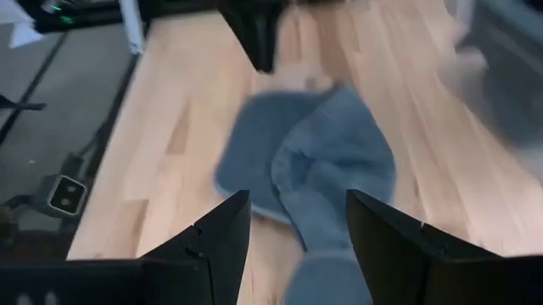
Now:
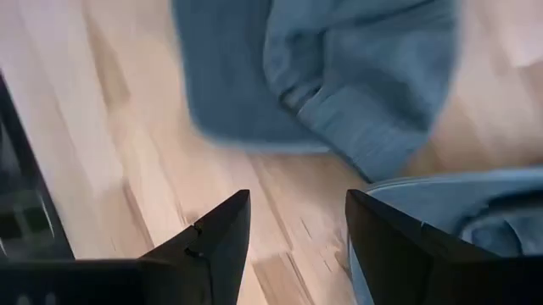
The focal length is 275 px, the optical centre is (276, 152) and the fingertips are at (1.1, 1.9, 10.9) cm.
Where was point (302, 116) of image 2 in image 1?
[283, 197]
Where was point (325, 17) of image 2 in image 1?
[319, 150]
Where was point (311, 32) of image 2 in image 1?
[307, 156]
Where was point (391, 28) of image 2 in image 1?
[354, 170]
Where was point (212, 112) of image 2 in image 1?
[229, 177]
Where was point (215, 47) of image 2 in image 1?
[249, 145]
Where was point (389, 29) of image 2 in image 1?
[352, 170]
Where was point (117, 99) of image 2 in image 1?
[175, 151]
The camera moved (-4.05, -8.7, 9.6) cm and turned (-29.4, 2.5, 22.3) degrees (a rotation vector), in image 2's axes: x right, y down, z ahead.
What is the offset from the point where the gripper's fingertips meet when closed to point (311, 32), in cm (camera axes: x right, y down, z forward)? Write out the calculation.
Same point in image 1: (307, 156)
Lens distortion: small
Corrected for the turn = (307, 156) rotated by (29.4, -2.5, -22.3) degrees = (267, -6)
Parallax in x = 267 - 311 = -44 px
Pixels from centre = 267 - 276 = -9 px
Depth = (focal length × move right - pixels from centre × move ahead) / parallax = (275 × (-4.05) - (-9) × 9.6) / (-44) = (-1113.75 - (-86.4)) / (-44) = -1027.35 / (-44) = 23.3 cm
Right of the camera = (x - centre x) × depth / focal length = (311 - 276) × 23.3 / 275 = 3.0 cm
Down from the camera = (y - centre y) × depth / focal length = (32 - 152) × 23.3 / 275 = -10.2 cm
Offset = (right, down, depth) - fingertips = (3.0, -10.2, 23.3) - (1.1, 1.9, 10.9) = (1.9, -12.1, 12.4) cm
Would the fingertips close on that exact spot? no
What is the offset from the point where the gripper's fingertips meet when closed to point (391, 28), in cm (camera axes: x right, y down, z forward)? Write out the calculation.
Same point in image 1: (354, 170)
Lens distortion: small
Corrected for the turn = (354, 170) rotated by (29.4, -2.5, -22.3) degrees = (322, -10)
Parallax in x = 322 - 391 = -69 px
Pixels from centre = 322 - 276 = 46 px
Depth = (focal length × move right - pixels from centre × move ahead) / parallax = (275 × (-4.05) - 46 × 9.6) / (-69) = (-1113.75 - 441.6) / (-69) = -1555.35 / (-69) = 22.5 cm
Right of the camera ≈ 9.5 cm
Down from the camera ≈ -10.3 cm
Offset = (right, down, depth) - fingertips = (9.5, -10.3, 22.5) - (1.1, 1.9, 10.9) = (8.4, -12.2, 11.6) cm
Would the fingertips close on that exact spot? no
